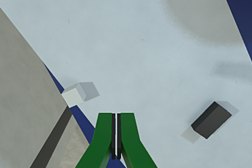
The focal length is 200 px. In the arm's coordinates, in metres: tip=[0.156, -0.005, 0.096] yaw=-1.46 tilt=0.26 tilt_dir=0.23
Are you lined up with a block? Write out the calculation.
Block: at (73, 95)
Going straight down, the gripper lands at: (118, 75)
Gap right in the picture ≈ -0.051 m
Gap up in the picture ≈ -0.019 m
Picture right, in the arm's axes = (cos(yaw), sin(yaw)) = (cos(-1.46), sin(-1.46)) = (0.111, -0.994)
Picture up, in the arm's axes = (-sin(yaw), cos(yaw)) = (0.994, 0.111)
Move = gap right * picture right + gap up * picture up = -0.051 * (0.111, -0.994) + (-0.019) * (0.994, 0.111) = (-0.025, 0.049) m
Goal = tip + move = (0.156, -0.005) + (-0.025, 0.049) = (0.131, 0.044) m
Length of the move = sqrt((-0.025)^2 + 0.049^2) = 0.055 m
Lined up (within 0.02 m)? 0.055 >= 0.02, so no
